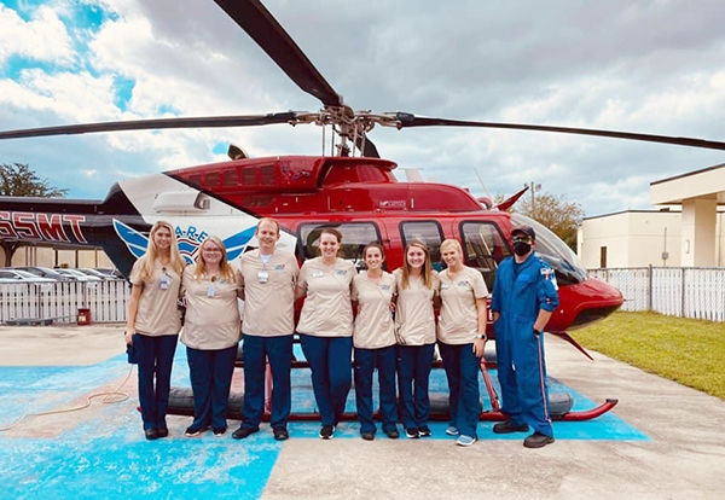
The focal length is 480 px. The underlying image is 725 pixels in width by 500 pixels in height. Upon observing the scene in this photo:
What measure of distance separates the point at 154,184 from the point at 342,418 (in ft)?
11.0

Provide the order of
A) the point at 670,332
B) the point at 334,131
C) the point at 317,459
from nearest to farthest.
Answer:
the point at 317,459
the point at 334,131
the point at 670,332

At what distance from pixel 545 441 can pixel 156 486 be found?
306cm

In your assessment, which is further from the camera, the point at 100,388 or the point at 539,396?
the point at 100,388

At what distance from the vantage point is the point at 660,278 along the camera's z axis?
13914mm

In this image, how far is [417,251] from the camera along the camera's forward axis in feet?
13.3

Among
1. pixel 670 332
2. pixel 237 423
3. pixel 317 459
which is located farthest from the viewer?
pixel 670 332

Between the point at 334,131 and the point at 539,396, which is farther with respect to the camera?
the point at 334,131

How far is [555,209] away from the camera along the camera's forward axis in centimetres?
3594

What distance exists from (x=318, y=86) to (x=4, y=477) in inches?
156

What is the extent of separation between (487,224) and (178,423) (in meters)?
3.67

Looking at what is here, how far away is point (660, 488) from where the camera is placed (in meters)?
3.36

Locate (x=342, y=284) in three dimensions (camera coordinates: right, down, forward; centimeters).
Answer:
(-17, 29, 404)

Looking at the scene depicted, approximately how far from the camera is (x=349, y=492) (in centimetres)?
327

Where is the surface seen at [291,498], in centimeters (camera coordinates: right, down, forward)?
(-47, 164, 319)

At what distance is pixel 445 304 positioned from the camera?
4113 mm

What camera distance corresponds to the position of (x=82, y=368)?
23.4 feet

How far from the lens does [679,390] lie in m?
6.03

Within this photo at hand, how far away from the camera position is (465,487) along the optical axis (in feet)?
11.0

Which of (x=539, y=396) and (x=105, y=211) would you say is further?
(x=105, y=211)

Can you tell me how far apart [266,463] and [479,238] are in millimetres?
2967

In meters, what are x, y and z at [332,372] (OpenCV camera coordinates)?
(-0.25, 1.03, 4.05)

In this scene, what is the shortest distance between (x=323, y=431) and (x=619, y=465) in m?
2.37
